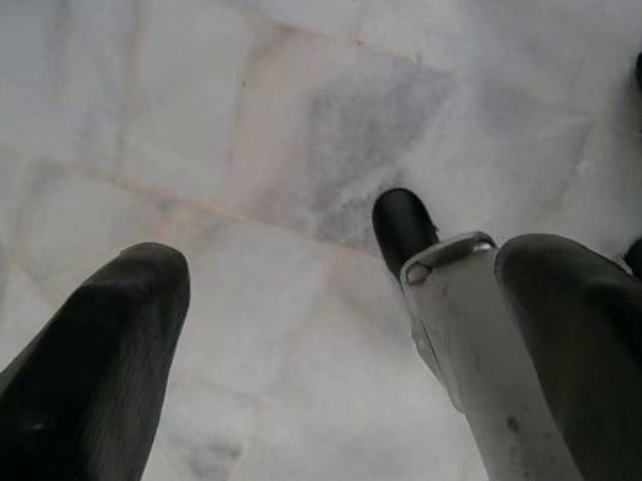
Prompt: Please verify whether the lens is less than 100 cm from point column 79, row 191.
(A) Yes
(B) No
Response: (A) Yes

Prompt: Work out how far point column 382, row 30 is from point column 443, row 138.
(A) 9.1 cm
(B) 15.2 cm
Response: (B) 15.2 cm

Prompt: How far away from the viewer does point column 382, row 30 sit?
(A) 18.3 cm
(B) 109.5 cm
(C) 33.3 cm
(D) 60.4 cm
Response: (D) 60.4 cm

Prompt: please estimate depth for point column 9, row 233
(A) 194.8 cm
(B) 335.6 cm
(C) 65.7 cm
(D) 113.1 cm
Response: (C) 65.7 cm

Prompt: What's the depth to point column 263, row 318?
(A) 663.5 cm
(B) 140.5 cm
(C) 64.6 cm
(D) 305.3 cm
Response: (C) 64.6 cm

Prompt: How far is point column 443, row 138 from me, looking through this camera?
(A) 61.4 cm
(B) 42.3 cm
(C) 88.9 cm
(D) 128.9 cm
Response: (A) 61.4 cm

